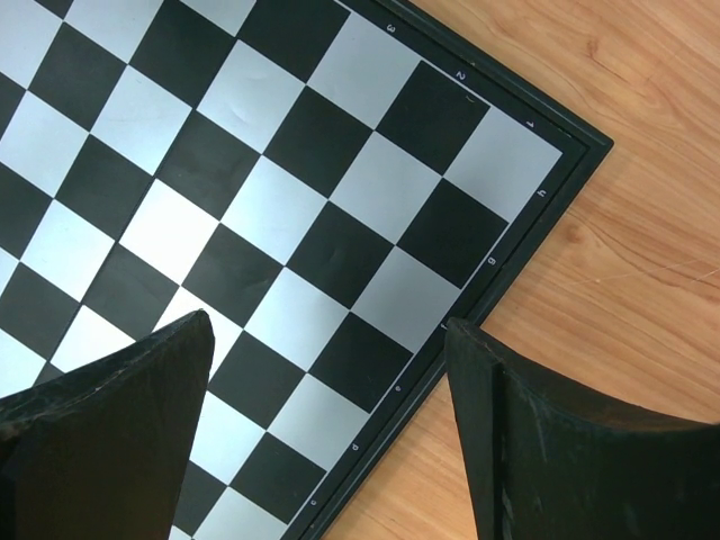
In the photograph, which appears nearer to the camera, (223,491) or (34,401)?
(34,401)

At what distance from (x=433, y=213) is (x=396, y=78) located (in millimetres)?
59

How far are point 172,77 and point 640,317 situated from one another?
24.1 cm

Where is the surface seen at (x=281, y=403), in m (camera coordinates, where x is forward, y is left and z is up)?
(0.225, 0.037, -0.062)

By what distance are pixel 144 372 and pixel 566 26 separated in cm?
22.2

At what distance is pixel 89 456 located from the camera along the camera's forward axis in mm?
78

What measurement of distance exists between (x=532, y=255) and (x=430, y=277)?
5.4 centimetres

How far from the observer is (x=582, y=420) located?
0.069 m

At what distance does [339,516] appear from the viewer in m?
0.249

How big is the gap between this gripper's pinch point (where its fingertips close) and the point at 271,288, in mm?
76

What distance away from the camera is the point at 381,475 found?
24.7cm

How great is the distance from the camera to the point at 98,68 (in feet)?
0.692

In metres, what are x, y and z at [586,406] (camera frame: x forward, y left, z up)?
(0.079, -0.037, -0.022)

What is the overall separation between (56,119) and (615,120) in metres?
0.254

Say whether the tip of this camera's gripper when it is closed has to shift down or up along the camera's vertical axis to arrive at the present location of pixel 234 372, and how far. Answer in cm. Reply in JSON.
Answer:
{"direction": "down", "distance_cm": 3.1}

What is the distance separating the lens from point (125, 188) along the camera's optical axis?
0.217m

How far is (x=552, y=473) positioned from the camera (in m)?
0.072

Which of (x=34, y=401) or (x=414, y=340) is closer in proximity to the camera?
(x=34, y=401)

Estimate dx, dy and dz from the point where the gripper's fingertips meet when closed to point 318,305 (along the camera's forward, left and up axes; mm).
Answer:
(69, 8, 1)

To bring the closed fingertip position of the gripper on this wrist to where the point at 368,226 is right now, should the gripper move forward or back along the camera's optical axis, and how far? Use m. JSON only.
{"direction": "forward", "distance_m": 0.063}

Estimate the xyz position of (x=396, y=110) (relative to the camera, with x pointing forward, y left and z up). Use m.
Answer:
(0.206, -0.015, 0.068)

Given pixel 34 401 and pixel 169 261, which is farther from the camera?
pixel 169 261

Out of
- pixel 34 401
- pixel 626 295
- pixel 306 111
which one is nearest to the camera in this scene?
pixel 34 401

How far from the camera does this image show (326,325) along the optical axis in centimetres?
21.9

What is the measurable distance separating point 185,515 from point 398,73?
0.761ft

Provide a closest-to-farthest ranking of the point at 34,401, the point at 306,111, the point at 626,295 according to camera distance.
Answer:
1. the point at 34,401
2. the point at 306,111
3. the point at 626,295

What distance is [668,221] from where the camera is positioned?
0.224 meters
